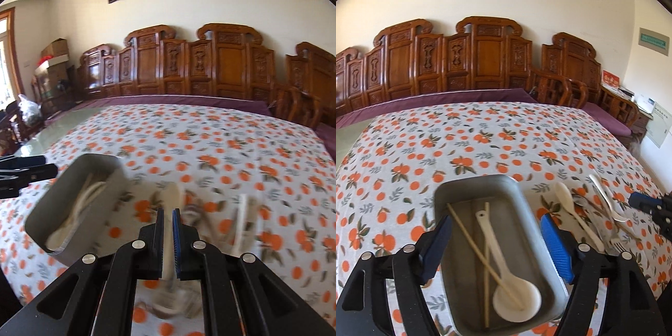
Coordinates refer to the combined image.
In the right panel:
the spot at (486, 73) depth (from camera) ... 1074 millimeters
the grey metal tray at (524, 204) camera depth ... 212 millimeters
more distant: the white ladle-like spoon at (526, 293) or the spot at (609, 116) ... the spot at (609, 116)
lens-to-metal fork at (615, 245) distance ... 216 millimeters
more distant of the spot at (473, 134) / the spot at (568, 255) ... the spot at (473, 134)
